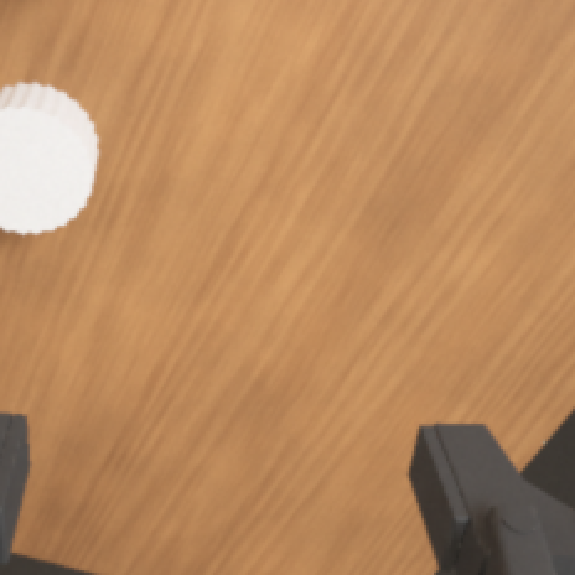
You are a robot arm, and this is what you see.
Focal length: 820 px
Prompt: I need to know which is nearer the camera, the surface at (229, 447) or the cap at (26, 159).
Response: the cap at (26, 159)

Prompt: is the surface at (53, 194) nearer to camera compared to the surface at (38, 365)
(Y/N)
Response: Y

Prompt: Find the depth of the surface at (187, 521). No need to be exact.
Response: 31 cm

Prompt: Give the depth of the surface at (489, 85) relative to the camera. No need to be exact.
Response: 23 cm

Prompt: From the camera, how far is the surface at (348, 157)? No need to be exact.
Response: 24 cm

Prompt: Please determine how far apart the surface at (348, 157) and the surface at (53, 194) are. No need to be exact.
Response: 9 cm

